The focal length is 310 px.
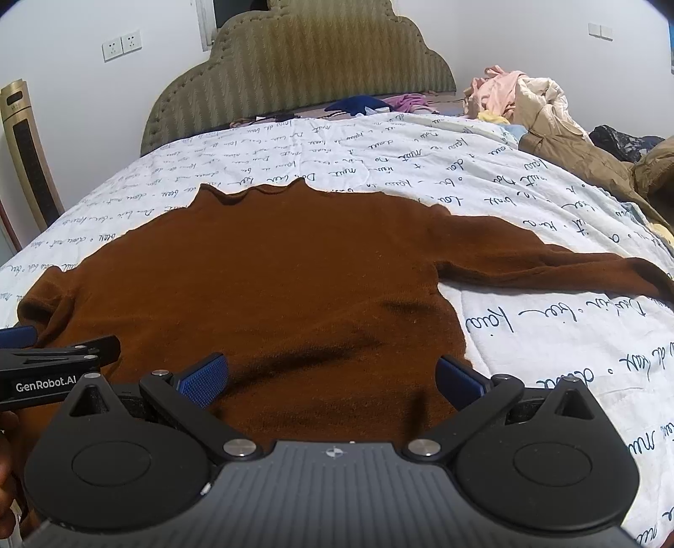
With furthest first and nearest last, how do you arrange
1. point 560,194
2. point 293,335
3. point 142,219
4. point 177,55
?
point 177,55, point 142,219, point 560,194, point 293,335

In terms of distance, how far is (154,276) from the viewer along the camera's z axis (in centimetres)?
26.5

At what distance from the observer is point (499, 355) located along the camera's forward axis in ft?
0.582

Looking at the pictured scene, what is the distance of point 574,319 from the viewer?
0.604ft

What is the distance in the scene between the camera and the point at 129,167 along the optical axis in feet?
2.241

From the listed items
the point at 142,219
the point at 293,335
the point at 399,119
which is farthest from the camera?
the point at 399,119

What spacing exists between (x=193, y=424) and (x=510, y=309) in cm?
21.6

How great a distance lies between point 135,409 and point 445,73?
2.362 metres

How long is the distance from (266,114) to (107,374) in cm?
138.1

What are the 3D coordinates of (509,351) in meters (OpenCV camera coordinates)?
(0.113, 0.045, 0.178)

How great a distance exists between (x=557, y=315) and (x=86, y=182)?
4.920 ft

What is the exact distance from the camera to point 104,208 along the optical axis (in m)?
0.448

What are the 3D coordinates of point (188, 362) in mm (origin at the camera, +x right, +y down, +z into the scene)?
(-98, 54, 188)

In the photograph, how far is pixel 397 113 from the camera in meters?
0.709

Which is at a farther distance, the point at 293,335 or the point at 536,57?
the point at 536,57

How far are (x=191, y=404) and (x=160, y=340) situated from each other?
0.536 ft

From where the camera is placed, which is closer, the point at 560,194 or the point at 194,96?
the point at 560,194

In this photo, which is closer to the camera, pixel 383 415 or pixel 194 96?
pixel 383 415

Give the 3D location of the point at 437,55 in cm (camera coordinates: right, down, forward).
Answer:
(68.0, -152.1, 161.9)

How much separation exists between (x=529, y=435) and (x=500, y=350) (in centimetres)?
14.3

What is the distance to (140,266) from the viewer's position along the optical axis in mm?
281

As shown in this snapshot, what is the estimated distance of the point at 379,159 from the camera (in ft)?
1.565

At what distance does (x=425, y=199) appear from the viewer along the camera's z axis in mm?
341
